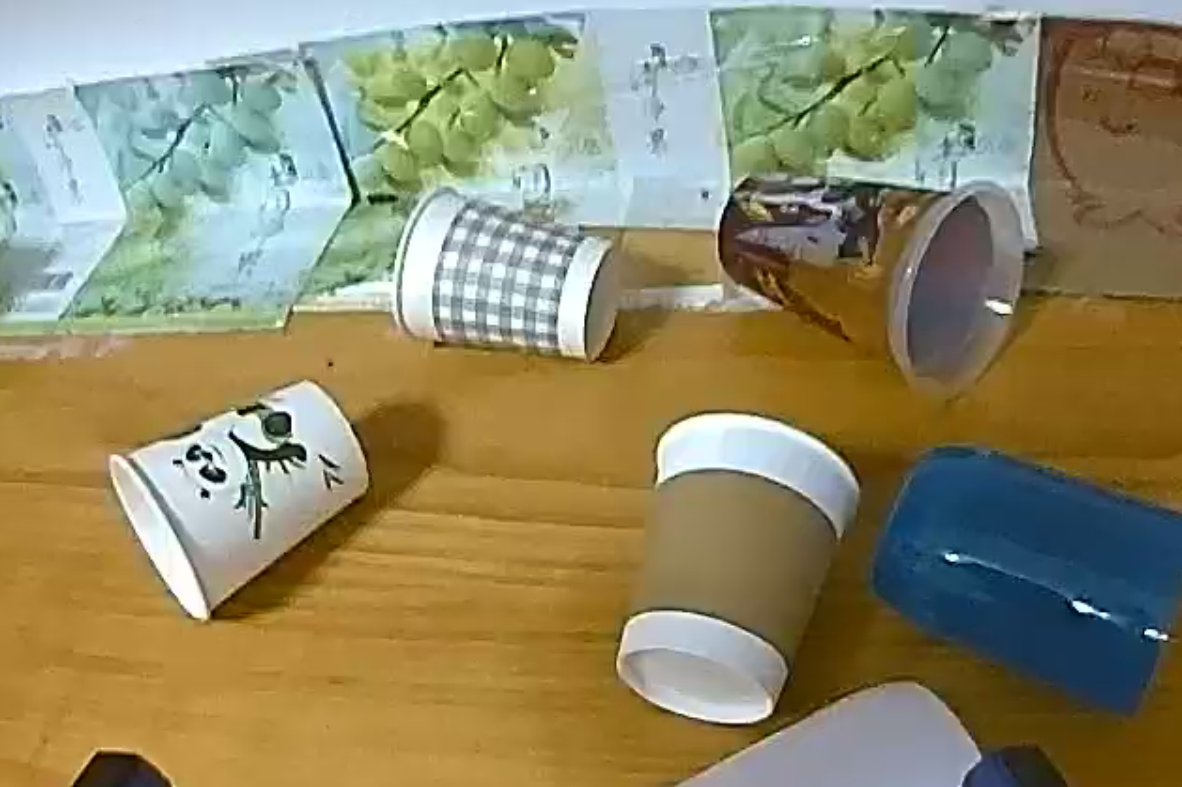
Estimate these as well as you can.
If the arm must stay on the far side of the brown-sleeved cup near <730, 564> from the blue cup near <1036, 577>, which side of the brown-sleeved cup near <730, 564> should it be on, left or right?
left

If you tore the picture into two strips with a vertical tear separating the blue cup near <1036, 577> from the checked cup near <510, 277>, which strip would the checked cup near <510, 277> be on, the right or left strip?
left

If the dark printed cup near <867, 277> and the checked cup near <510, 277> traded places in a tray, with the dark printed cup near <867, 277> moving to where the checked cup near <510, 277> is, which way in the image would the dark printed cup near <867, 277> move, right or left?
left

If the arm reached for the image centre instead of the dark printed cup near <867, 277>, which way would it be off from the dark printed cup near <867, 277>, left or right?
left

In a coordinate system for this image where y increases upward, would the blue cup near <1036, 577> get a lower y value than the checked cup near <510, 277>?
yes

